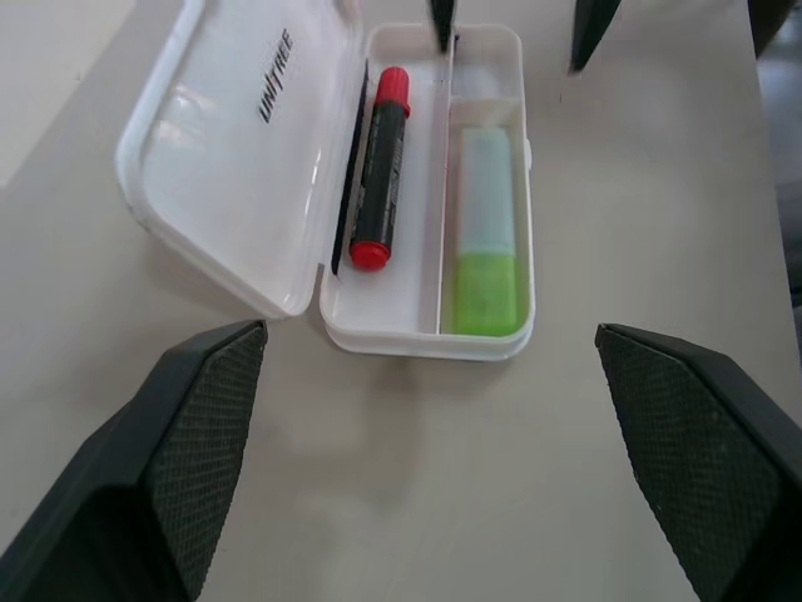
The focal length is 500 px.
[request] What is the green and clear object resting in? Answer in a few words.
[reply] The right compartment of the open case
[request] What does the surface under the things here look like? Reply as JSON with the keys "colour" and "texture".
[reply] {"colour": "light grey", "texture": "smooth"}
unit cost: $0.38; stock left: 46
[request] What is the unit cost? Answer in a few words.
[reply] $0.38
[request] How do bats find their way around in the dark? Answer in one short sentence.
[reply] Many bats make high-pitched sounds and listen for the echoes.
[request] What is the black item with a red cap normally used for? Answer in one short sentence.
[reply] It is normally used for writing or drawing marks on things.
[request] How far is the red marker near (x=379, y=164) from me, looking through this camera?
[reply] 23.5 cm.
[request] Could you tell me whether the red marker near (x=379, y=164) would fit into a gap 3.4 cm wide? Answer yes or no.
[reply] Yes.
